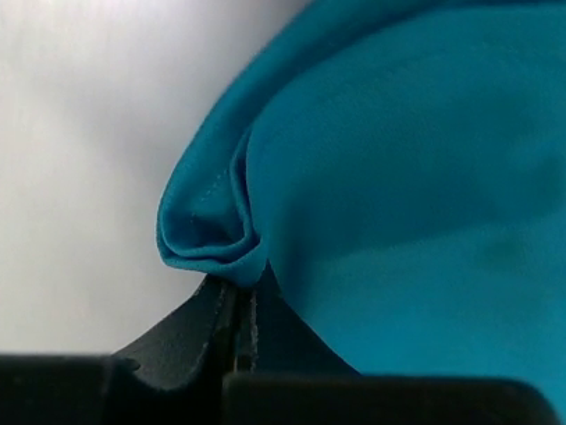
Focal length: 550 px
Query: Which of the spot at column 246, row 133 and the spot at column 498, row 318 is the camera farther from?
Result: The spot at column 498, row 318 is further away.
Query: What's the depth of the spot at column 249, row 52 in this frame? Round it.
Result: The depth is 0.13 m.
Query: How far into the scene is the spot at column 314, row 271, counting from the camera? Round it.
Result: The camera is 0.16 m from the spot at column 314, row 271.
